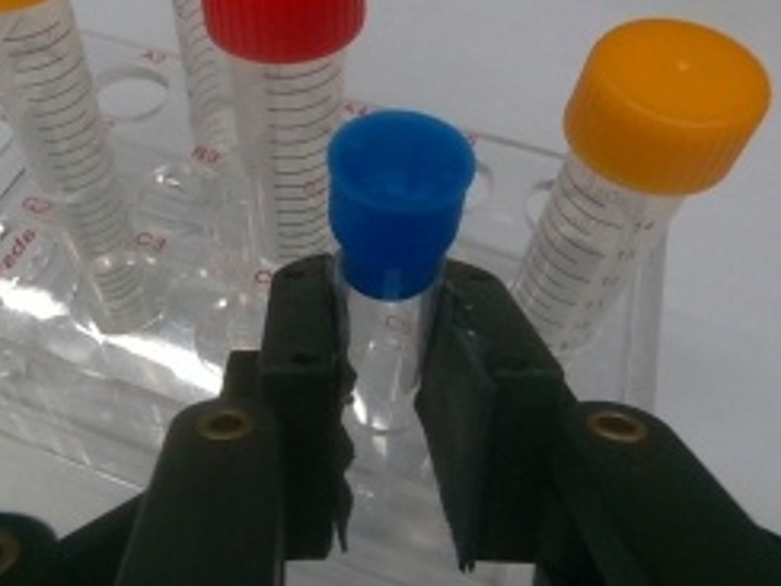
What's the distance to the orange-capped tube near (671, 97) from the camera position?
~7.8cm

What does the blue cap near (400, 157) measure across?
~1.2cm

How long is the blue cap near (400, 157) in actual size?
~1.9cm

